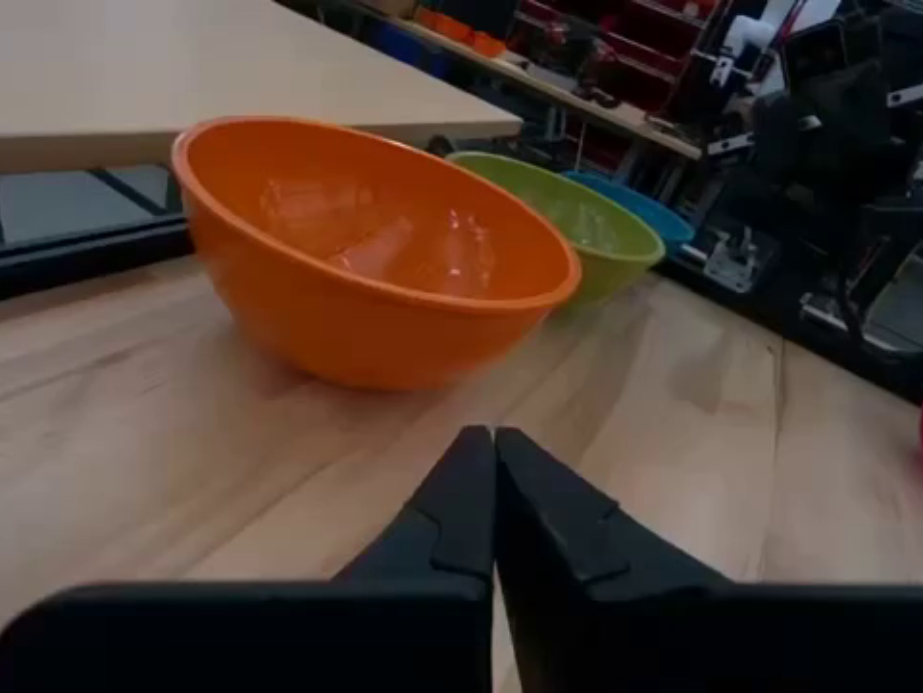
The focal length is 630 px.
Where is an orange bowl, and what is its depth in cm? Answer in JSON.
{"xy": [377, 243], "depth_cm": 40.8}
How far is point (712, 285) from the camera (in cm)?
71.1
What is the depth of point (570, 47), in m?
3.450
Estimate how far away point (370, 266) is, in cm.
39.5
